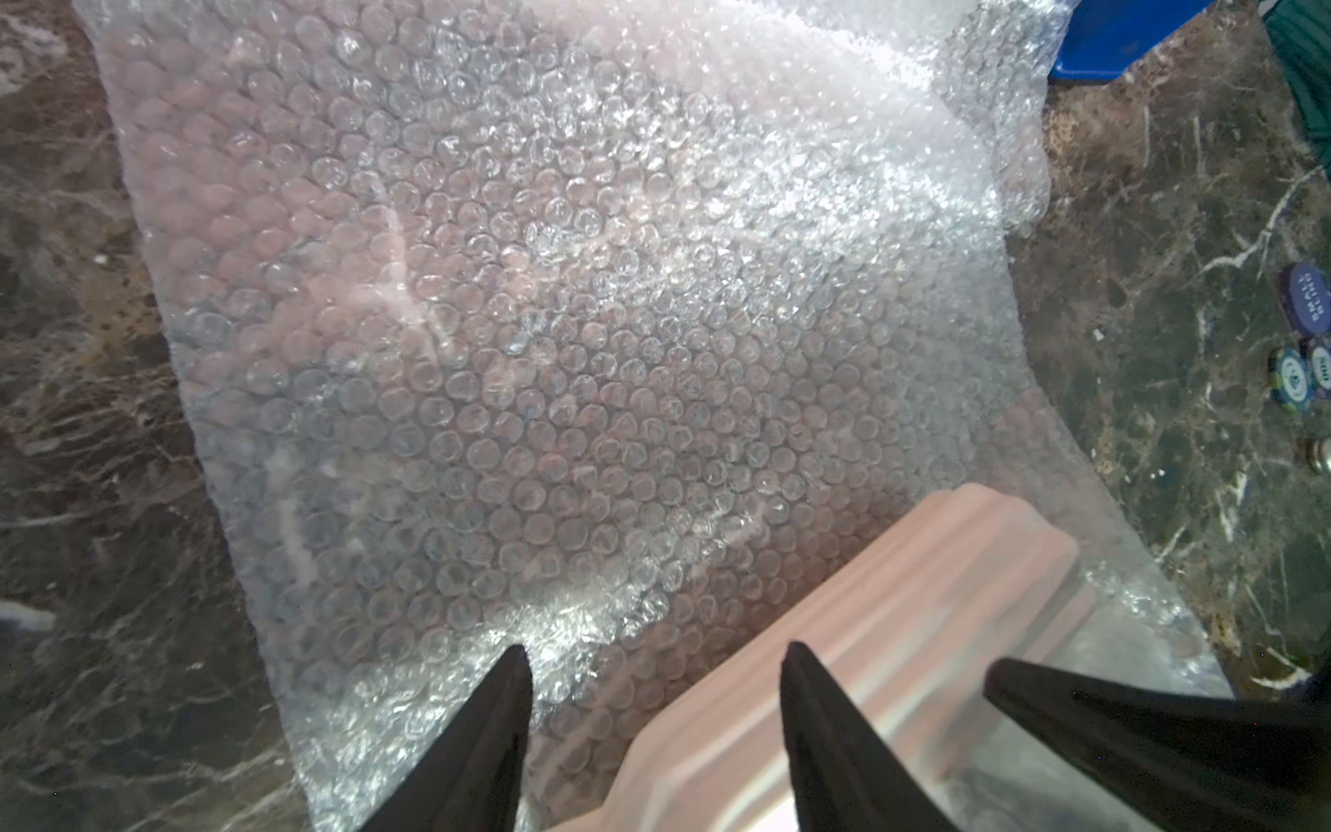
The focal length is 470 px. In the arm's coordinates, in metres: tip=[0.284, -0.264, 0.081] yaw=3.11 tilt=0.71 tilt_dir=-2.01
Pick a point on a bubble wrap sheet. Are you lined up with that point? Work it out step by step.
Bubble wrap sheet: pixel (577, 324)
Going straight down, the gripper lands at: (591, 598)
Offset right in the picture: about -0.008 m
Offset up in the picture: about 0.087 m
Picture right, in the arm's axes = (cos(yaw), sin(yaw)) = (cos(3.11), sin(3.11)) = (-1.000, 0.032)
Picture up, in the arm's axes = (-sin(yaw), cos(yaw)) = (-0.032, -1.000)
Move = offset right * picture right + offset up * picture up = -0.008 * (-1.000, 0.032) + 0.087 * (-0.032, -1.000) = (0.005, -0.087) m
New position = tip + move = (0.284, -0.264) + (0.005, -0.087) = (0.289, -0.351) m
Distance to move = sqrt(0.005^2 + (-0.087)^2) = 0.087 m
Lined up (within 0.02 m)? 0.087 >= 0.02, so no
